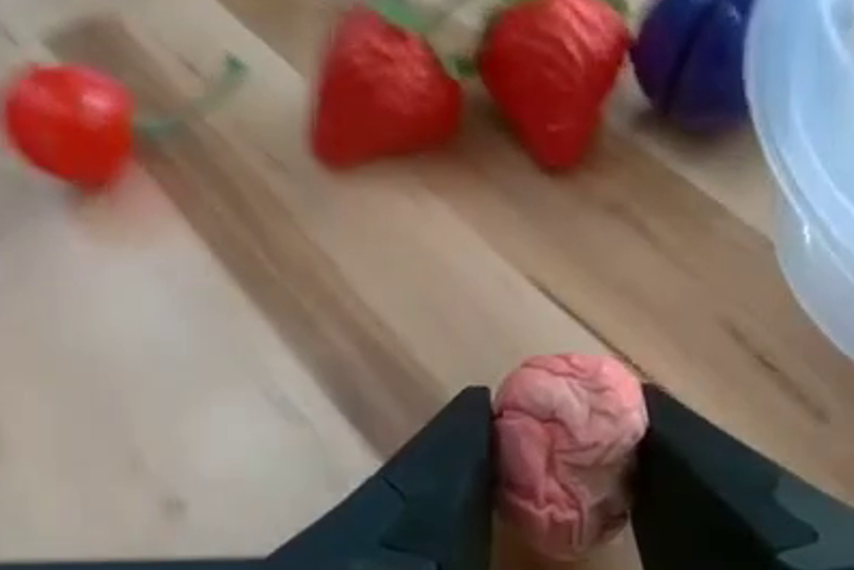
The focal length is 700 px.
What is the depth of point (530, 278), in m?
0.14
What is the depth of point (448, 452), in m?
0.08
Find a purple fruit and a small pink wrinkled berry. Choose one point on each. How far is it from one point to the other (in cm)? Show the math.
Purple fruit: pixel (698, 39), depth ≈ 14.0 cm
Small pink wrinkled berry: pixel (566, 444), depth ≈ 9.0 cm
Offset across the image ≈ 7.7 cm
Depth offset = 14.0 - 9.0 = 5.0 cm
Straight-line distance = √(offset across the image² + depth offset²) = √(7.7² + 5.0²) = 9.2 cm
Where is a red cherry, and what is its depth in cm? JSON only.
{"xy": [69, 123], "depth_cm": 14.3}
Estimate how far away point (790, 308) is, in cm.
13.3
